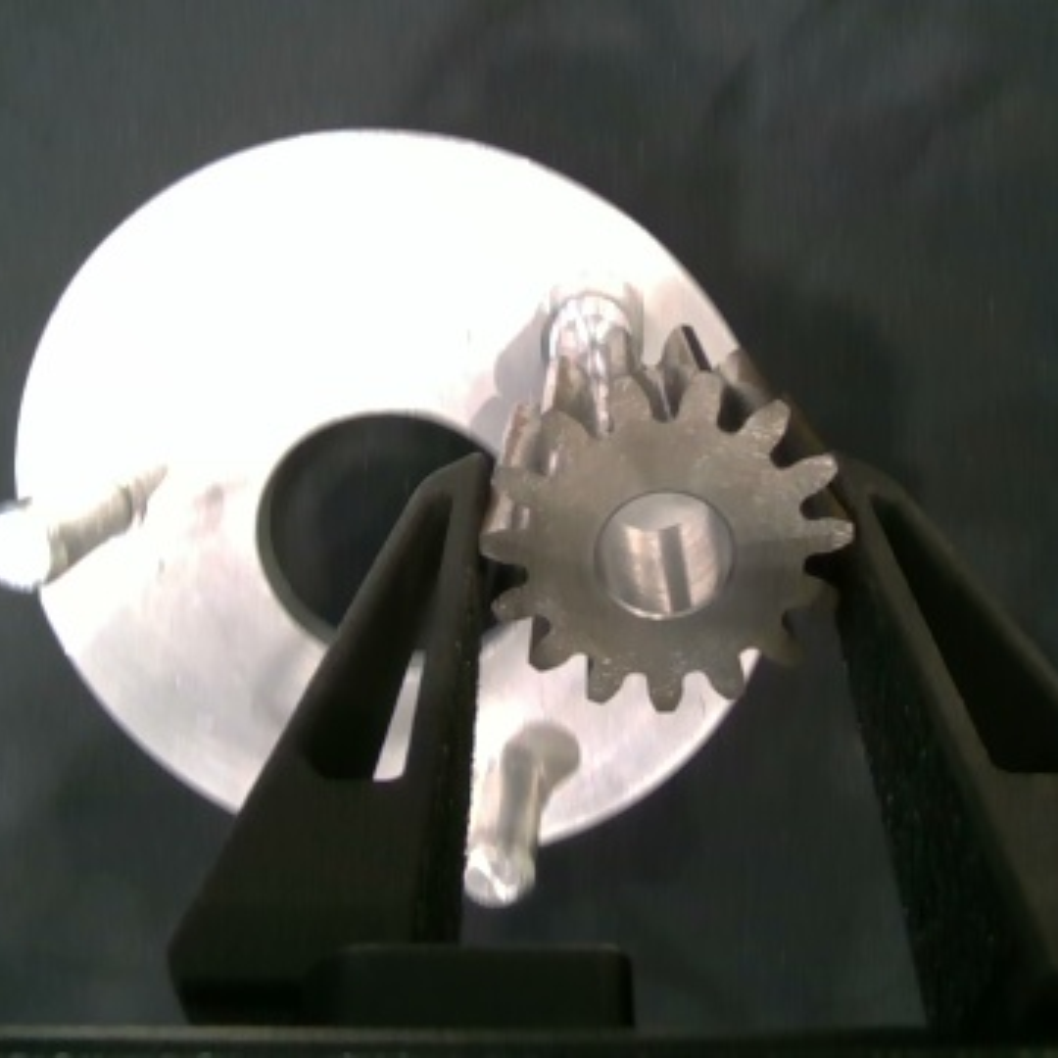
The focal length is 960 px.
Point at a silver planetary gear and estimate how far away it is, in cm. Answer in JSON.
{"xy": [650, 527], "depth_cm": 10.6}
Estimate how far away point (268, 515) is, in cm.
17.3
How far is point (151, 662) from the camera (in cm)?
18.0
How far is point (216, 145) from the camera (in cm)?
15.4
